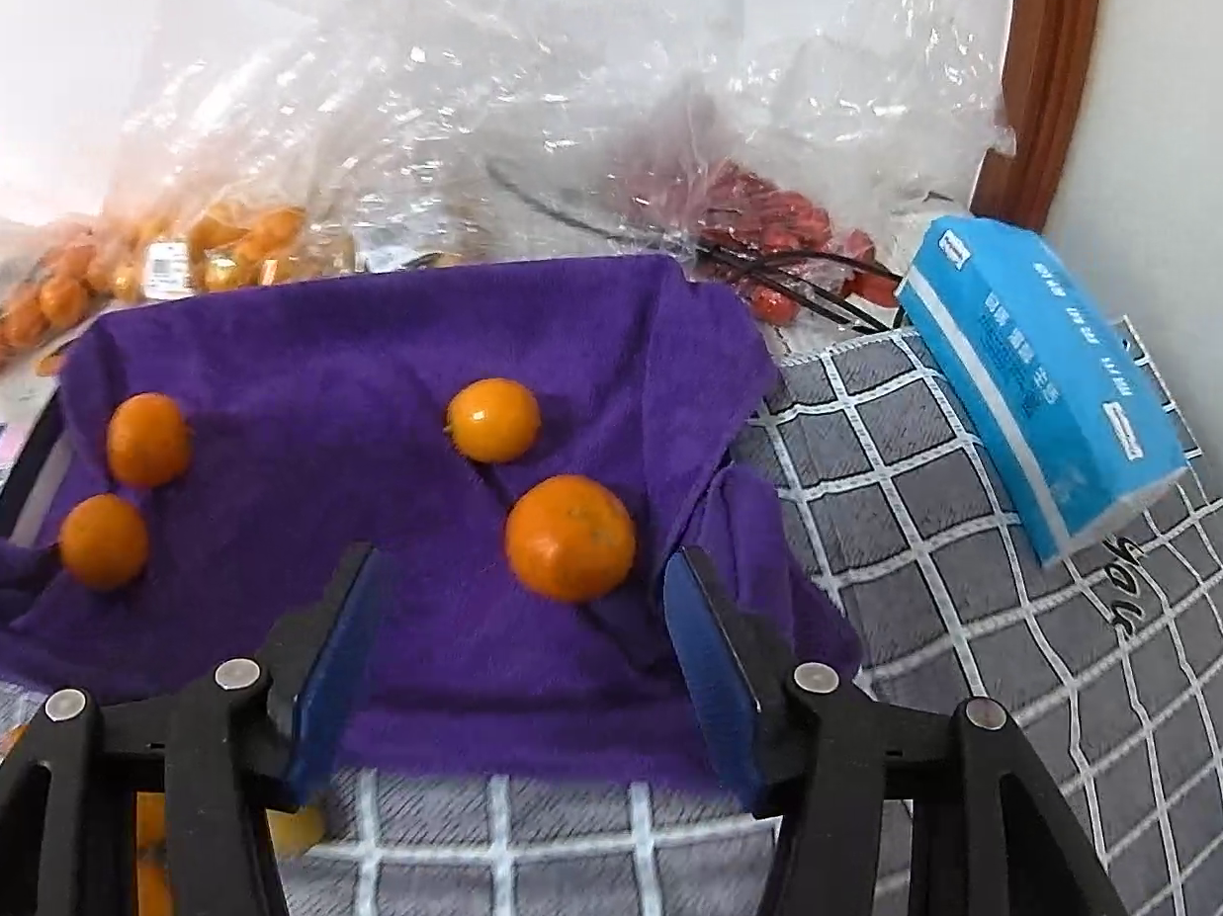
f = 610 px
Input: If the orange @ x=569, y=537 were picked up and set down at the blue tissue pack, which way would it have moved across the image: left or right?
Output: Right.
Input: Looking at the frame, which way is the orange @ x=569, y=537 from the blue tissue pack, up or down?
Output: Down.
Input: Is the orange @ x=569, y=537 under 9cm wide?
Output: Yes.
